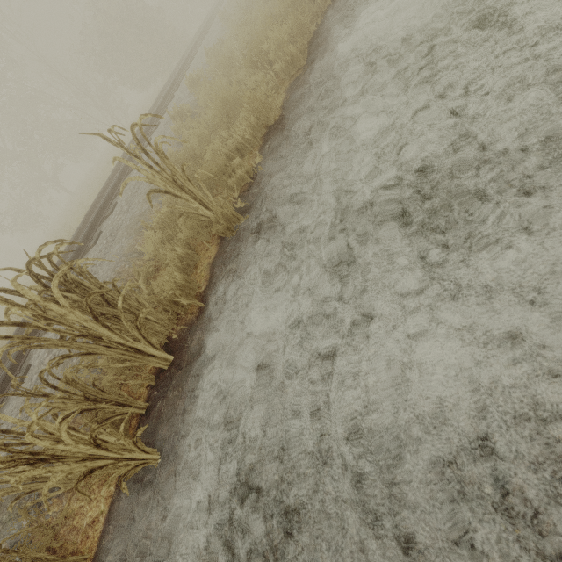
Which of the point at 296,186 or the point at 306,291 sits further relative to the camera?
the point at 296,186

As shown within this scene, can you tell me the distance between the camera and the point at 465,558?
1.25 metres

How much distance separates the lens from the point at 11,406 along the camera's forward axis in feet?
13.4

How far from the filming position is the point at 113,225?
6.08 metres

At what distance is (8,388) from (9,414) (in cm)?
71

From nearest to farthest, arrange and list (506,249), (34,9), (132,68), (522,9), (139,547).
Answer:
1. (506,249)
2. (139,547)
3. (522,9)
4. (132,68)
5. (34,9)

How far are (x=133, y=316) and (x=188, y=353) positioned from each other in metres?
0.82

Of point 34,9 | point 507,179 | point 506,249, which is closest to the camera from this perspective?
point 506,249

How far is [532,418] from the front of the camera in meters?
1.33

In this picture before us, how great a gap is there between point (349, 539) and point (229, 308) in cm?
215

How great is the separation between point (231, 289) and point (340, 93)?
3090 millimetres

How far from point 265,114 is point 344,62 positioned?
4.55 ft

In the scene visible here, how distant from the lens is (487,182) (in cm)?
200

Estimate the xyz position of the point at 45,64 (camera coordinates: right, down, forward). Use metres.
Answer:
(-15.72, -14.43, 18.73)

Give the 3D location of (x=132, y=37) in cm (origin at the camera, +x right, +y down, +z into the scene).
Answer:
(-994, -1627, 1877)

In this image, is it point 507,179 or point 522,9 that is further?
point 522,9

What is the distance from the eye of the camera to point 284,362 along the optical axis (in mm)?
2342

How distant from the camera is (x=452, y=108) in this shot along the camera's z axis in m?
2.54

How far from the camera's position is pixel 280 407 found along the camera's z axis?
216 centimetres

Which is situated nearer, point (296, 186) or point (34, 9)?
point (296, 186)

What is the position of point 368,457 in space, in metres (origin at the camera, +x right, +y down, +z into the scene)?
(0.52, 1.05, 1.67)

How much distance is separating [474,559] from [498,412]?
64 centimetres

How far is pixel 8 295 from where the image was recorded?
19172 millimetres
